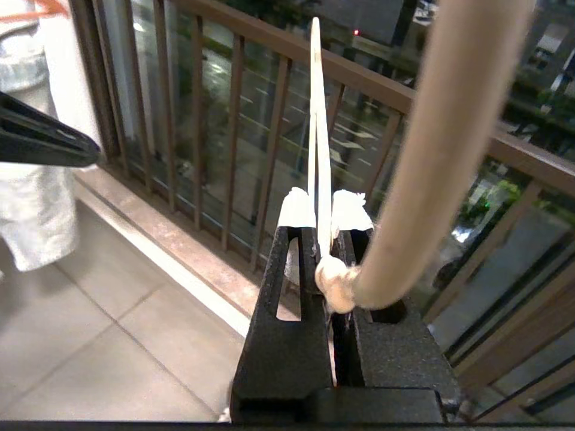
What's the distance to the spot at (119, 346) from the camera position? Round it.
1.37 meters
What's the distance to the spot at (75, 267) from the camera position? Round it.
1.56 meters
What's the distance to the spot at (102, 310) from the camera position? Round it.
1.45 meters
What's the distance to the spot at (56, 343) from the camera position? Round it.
1.36 meters
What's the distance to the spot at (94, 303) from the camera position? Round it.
1.47 meters
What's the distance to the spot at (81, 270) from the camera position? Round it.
1.55 meters
